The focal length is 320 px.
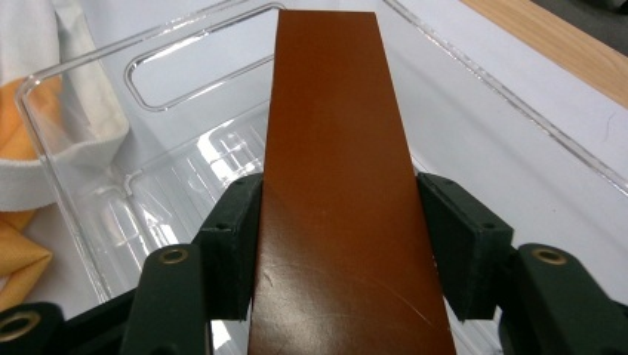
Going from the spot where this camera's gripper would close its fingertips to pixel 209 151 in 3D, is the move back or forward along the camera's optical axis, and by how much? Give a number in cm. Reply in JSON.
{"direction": "forward", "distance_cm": 8.3}

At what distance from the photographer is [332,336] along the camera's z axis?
0.070 meters

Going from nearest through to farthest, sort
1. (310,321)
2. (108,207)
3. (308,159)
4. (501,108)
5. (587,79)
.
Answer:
1. (310,321)
2. (308,159)
3. (108,207)
4. (501,108)
5. (587,79)

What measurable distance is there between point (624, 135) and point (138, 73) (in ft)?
1.095

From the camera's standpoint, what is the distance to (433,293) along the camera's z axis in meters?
0.078

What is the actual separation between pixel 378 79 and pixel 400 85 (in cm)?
9.8

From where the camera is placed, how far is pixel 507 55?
24.8 cm

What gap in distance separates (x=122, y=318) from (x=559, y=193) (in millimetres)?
228

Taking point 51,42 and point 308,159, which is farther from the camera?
point 51,42

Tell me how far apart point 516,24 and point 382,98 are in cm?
25.3

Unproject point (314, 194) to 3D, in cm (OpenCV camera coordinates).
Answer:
(0.0, 0.5, 9.2)

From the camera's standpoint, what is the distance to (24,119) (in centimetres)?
11.1

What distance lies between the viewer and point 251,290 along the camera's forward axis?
0.258 feet

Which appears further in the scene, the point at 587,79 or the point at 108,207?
the point at 587,79

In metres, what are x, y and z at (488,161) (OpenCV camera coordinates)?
(0.110, -0.010, 0.201)

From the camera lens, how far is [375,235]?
8.6 cm

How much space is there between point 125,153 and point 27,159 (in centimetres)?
4.7

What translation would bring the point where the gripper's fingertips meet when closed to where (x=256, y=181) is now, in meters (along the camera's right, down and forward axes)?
(-0.025, -0.005, -0.018)

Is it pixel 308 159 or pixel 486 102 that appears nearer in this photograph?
pixel 308 159

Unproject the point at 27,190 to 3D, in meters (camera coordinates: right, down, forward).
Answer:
(-0.110, 0.005, 0.123)

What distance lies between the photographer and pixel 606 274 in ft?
0.559

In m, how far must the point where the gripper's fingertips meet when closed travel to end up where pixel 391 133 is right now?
0.029

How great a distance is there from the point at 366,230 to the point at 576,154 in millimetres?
199

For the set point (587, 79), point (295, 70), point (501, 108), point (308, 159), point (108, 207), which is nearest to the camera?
point (308, 159)

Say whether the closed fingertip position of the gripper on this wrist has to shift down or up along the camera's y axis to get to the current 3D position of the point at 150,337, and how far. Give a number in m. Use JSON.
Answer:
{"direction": "down", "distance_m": 0.017}

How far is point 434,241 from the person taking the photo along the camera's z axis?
8.6 centimetres

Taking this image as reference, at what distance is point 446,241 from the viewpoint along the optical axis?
0.080m
